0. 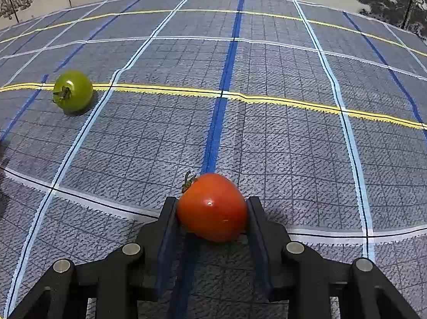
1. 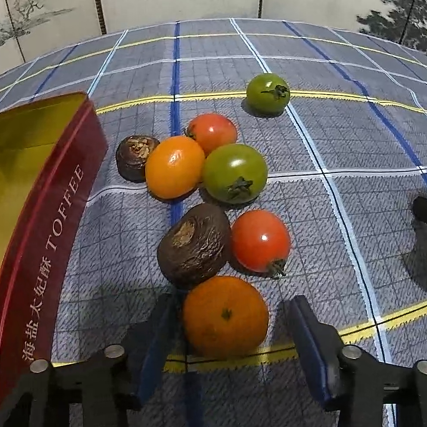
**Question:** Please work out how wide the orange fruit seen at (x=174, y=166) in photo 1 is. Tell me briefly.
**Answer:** Somewhere near 0.038m.

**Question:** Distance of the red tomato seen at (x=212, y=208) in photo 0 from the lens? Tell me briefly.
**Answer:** 0.099m or so.

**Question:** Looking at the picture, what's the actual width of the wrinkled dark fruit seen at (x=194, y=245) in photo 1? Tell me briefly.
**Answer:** Just about 0.041m.

